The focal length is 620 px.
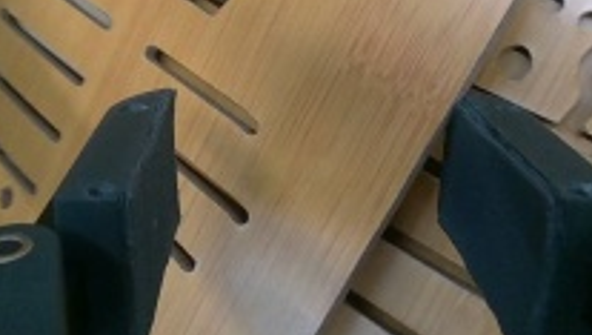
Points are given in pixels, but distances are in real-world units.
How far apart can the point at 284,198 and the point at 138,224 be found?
5.2cm

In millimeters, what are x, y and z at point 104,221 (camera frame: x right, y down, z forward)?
(-21, 6, 67)

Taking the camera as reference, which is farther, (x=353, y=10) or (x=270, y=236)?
(x=270, y=236)

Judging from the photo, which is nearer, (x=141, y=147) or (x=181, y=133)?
(x=141, y=147)

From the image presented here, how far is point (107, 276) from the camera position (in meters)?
0.07

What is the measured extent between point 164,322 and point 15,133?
6.4 cm

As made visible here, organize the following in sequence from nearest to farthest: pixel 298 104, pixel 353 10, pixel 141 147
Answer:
1. pixel 141 147
2. pixel 353 10
3. pixel 298 104

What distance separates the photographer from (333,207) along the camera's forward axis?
0.12m

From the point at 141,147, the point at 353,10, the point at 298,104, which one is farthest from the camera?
the point at 298,104

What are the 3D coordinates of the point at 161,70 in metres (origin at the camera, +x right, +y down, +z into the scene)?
(-0.029, -0.021, 0.133)

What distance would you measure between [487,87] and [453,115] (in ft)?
0.06

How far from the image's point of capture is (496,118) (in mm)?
85

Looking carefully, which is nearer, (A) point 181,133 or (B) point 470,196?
(B) point 470,196

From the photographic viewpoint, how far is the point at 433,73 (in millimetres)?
92

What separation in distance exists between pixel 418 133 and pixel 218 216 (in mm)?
49

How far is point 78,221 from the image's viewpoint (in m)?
0.07

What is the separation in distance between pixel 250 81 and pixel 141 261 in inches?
2.28

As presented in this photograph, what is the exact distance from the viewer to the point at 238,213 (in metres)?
0.13

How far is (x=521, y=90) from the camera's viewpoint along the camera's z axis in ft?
0.35

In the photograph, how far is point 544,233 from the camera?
0.07m

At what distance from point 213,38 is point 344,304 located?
0.194 feet

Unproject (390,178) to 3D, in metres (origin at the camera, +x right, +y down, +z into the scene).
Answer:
(0.015, 0.002, 0.104)

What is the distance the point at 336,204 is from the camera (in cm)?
11.6
